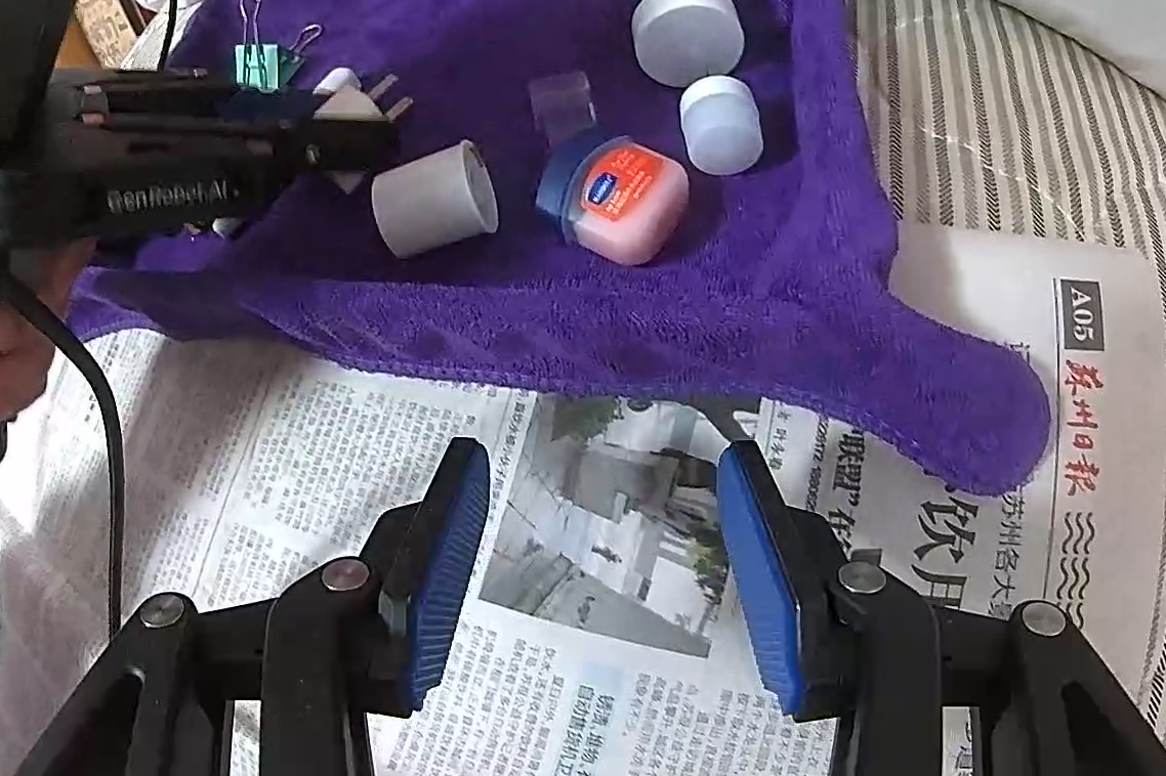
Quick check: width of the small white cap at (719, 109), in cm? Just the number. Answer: 2.2
